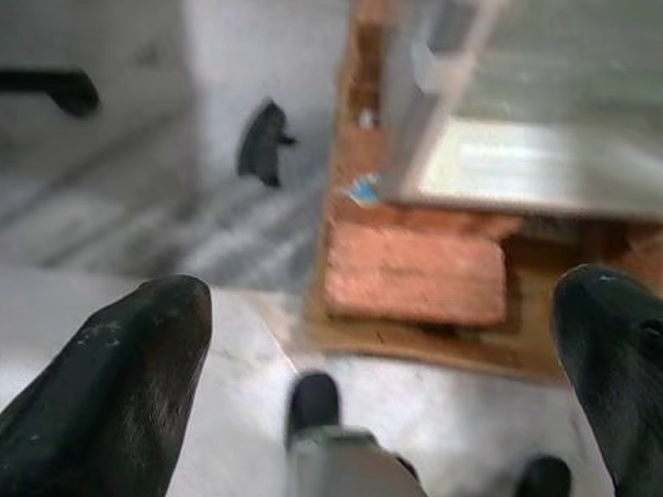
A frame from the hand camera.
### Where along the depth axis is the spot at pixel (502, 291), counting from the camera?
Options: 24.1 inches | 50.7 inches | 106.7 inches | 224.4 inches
24.1 inches

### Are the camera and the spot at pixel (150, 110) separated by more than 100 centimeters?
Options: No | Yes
No

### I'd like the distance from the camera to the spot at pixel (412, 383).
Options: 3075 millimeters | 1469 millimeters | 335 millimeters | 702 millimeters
702 millimeters

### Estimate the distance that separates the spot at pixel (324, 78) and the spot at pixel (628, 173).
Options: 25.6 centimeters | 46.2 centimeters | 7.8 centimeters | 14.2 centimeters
46.2 centimeters

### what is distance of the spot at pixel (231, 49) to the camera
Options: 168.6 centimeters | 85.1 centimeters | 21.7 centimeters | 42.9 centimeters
85.1 centimeters

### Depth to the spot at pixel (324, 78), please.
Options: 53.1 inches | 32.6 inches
32.6 inches

